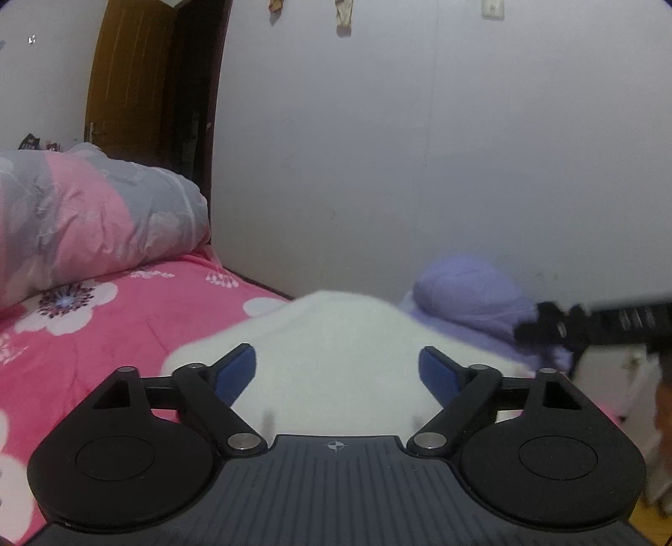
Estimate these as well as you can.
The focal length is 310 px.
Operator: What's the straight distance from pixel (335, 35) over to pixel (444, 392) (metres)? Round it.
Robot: 1.41 metres
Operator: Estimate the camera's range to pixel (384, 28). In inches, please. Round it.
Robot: 37 inches
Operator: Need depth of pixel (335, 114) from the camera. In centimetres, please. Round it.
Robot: 115 centimetres
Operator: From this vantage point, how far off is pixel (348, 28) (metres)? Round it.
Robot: 1.00 metres
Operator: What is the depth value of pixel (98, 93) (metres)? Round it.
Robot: 1.23 metres
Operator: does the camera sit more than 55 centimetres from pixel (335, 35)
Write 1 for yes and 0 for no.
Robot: 1
